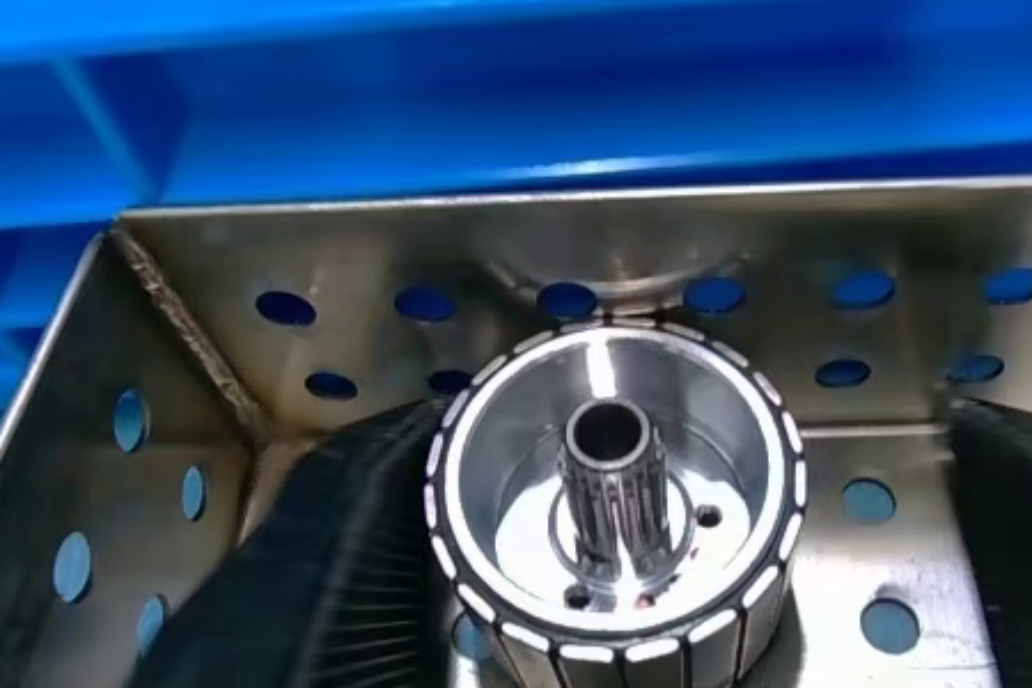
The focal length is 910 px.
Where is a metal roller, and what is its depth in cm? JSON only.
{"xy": [615, 475], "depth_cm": 7.9}
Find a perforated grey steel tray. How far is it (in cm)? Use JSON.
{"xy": [253, 331], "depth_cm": 10.0}
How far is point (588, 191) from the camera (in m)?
0.084
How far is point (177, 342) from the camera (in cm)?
9.9
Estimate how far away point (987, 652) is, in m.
0.096
